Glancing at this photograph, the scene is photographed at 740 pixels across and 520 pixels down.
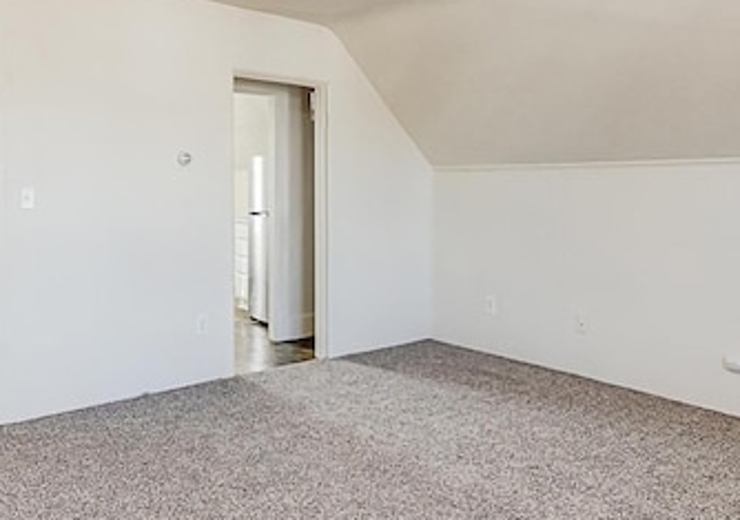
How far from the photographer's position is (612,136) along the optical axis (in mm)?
4015

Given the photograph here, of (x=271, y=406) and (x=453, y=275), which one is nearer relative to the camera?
(x=271, y=406)

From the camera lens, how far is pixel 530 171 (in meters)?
4.65

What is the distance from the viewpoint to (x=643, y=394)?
4.08 metres

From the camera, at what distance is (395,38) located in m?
4.31

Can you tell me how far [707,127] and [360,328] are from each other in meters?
2.55

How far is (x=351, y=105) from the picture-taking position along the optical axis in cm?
479

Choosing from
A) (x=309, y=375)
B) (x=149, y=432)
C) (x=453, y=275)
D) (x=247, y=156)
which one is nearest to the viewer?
(x=149, y=432)

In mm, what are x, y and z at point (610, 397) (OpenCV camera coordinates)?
(1326, 748, 4023)

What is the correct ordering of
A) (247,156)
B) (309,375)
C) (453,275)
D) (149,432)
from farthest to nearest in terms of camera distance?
(247,156), (453,275), (309,375), (149,432)

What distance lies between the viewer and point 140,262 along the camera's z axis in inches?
154

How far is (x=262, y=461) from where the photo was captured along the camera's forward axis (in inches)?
121

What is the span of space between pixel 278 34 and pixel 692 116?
2440 millimetres

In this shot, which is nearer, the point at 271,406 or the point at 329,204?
the point at 271,406

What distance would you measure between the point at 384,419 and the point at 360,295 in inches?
58.4

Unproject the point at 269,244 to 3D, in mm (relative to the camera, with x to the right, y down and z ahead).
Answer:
(-825, -137, 5714)

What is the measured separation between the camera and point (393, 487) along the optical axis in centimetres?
282

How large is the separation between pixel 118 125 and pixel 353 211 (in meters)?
1.73

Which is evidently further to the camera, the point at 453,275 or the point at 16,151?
the point at 453,275

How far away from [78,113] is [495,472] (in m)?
2.68

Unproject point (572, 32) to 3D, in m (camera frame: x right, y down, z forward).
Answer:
(1.03, -1.16, 3.52)

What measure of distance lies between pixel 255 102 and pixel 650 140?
3543 millimetres

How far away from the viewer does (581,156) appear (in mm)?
4309
